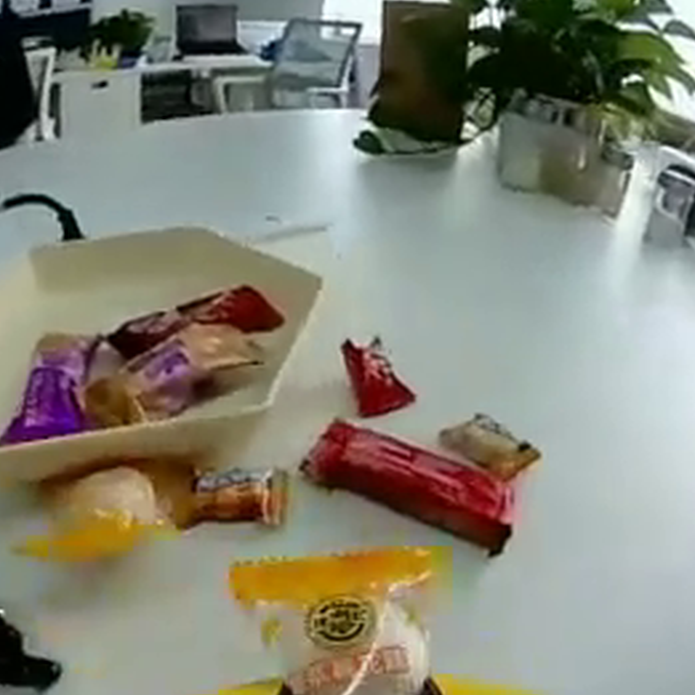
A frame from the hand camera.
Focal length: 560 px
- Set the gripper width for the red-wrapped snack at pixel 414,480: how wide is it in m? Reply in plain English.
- To fit around the red-wrapped snack at pixel 414,480, the fingers should spread 0.026 metres.
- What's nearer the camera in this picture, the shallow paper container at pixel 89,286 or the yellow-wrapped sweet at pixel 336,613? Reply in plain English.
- Depth-wise, of the shallow paper container at pixel 89,286 and the yellow-wrapped sweet at pixel 336,613, the nearer is the yellow-wrapped sweet.
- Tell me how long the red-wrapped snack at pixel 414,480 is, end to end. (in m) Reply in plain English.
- Judging from the image, the red-wrapped snack at pixel 414,480 is about 0.079 metres long.
